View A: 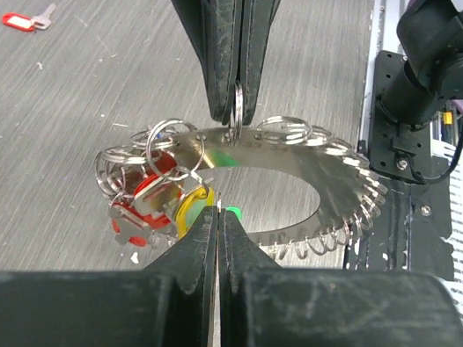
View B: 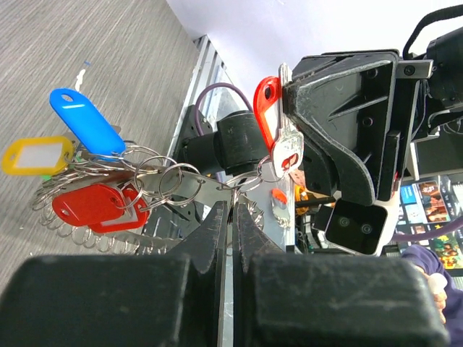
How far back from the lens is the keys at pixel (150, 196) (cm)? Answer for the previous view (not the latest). 14.9cm
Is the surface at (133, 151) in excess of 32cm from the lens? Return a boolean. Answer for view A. false
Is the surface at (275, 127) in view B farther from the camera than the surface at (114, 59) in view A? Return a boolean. false
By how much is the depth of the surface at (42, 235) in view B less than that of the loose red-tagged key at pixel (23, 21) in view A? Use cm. 19.2cm
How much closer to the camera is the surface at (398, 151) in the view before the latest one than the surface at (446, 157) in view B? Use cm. 296.3cm
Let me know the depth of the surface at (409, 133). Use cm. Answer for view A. 41.1cm
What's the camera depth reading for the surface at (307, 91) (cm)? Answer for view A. 44.2cm
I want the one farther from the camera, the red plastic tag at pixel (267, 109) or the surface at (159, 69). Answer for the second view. the surface at (159, 69)
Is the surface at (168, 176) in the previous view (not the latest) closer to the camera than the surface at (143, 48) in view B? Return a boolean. true
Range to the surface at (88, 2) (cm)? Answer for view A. 47.7cm
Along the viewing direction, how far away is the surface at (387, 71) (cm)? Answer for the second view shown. 15.9cm
